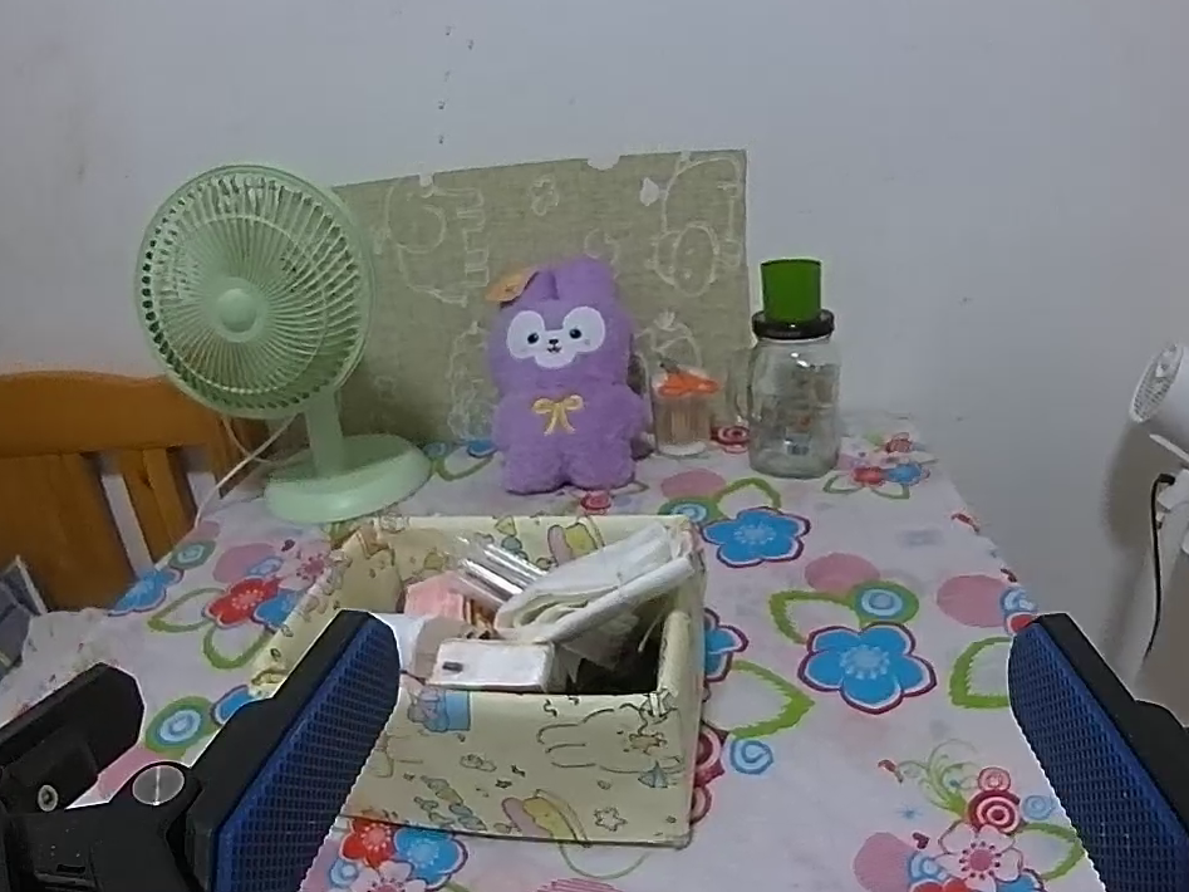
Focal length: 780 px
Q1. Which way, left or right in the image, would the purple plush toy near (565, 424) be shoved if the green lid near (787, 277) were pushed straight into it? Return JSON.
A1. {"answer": "left"}

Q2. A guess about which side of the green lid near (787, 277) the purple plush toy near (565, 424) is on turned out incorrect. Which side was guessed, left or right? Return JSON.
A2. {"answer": "right"}

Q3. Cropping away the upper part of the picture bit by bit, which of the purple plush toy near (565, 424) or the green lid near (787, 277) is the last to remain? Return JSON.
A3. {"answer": "the purple plush toy"}

